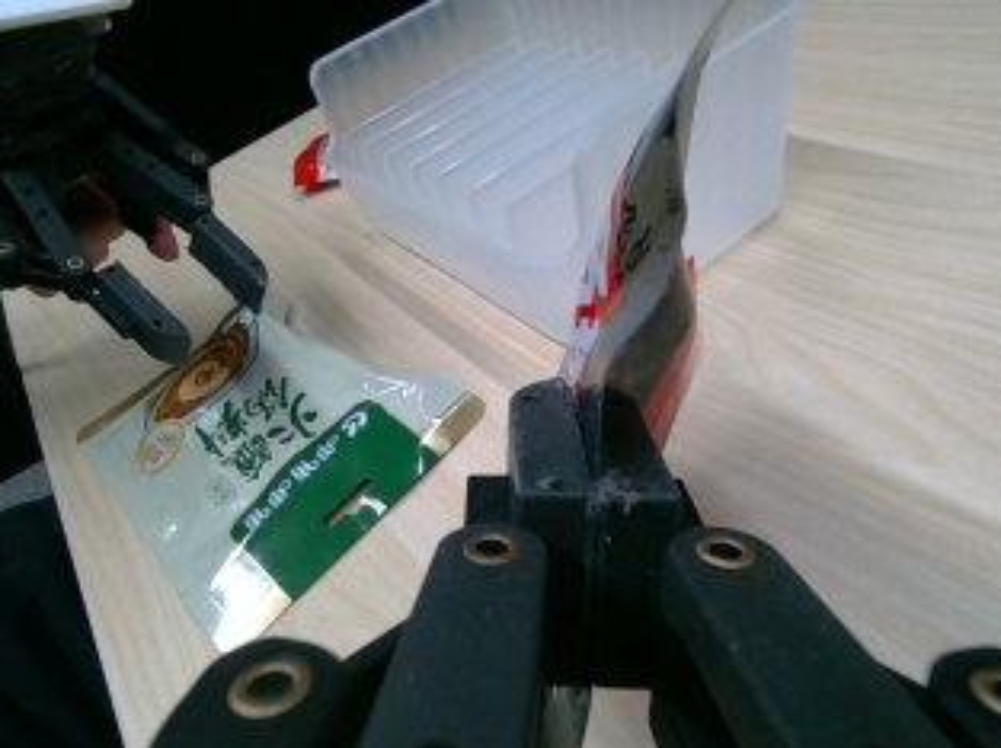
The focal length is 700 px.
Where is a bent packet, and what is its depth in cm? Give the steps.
Location: (260, 455)
Endpoints: (152, 546), (379, 370)
Apparent span = √((379 − 152)² + (546 − 370)²) = 287 px
Actual span ≈ 11.5 cm
Depth = focal length × actual span / apparent span = 700 × 11.5 / 287 = 28.0 cm
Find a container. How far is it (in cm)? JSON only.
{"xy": [490, 97], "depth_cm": 40.5}
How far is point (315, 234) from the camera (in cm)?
44.4
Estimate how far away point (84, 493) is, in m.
0.317
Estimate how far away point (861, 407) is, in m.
0.229
